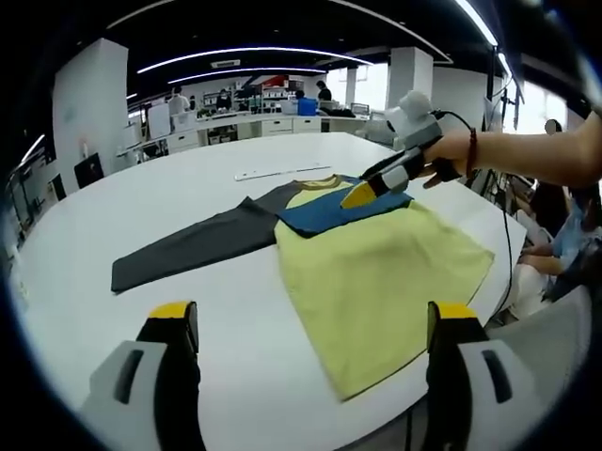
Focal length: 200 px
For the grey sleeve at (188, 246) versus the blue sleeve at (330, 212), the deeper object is the blue sleeve.
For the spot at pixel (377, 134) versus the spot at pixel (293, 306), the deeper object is the spot at pixel (377, 134).
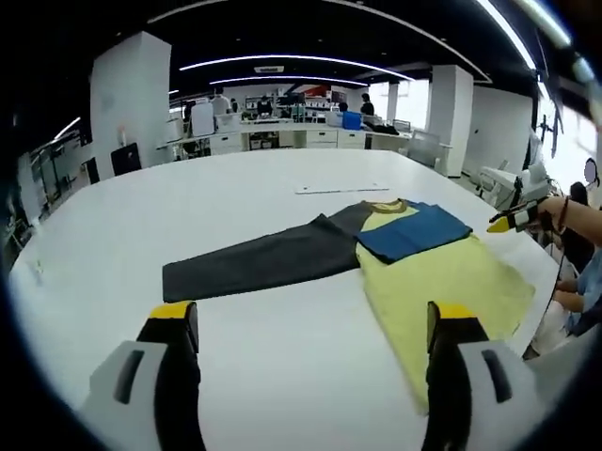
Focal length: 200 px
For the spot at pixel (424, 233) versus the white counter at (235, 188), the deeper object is the white counter at (235, 188).
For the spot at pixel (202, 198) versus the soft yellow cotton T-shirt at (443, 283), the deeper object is the spot at pixel (202, 198).
